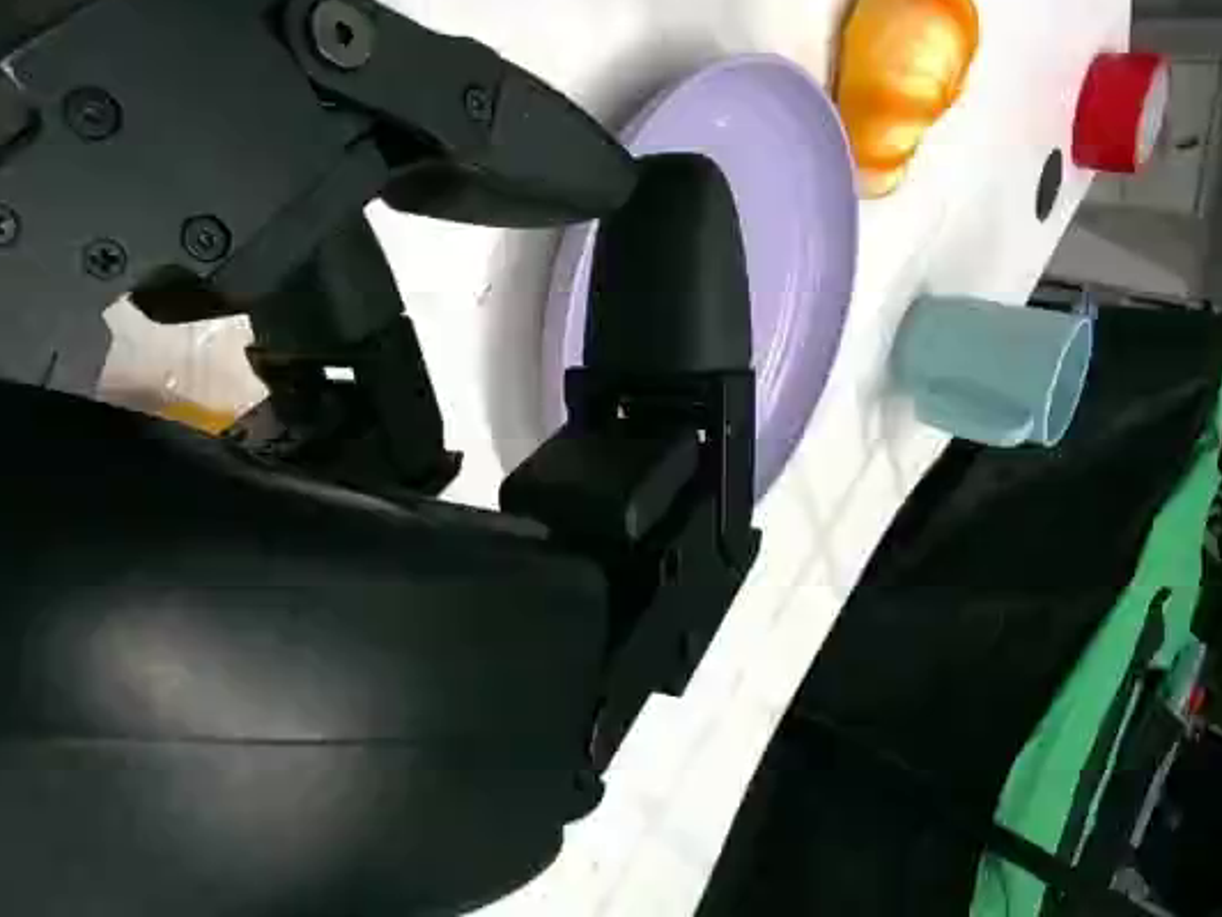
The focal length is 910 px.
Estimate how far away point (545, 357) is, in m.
0.283
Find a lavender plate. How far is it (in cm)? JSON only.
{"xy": [754, 113], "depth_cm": 34.9}
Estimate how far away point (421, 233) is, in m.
0.255
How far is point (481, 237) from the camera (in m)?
0.273
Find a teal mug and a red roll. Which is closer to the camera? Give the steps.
Teal mug: pixel (991, 371), depth ≈ 50.8 cm
Red roll: pixel (1128, 83), depth ≈ 68.5 cm
Depths: 50.8 < 68.5
Closer to the camera: teal mug
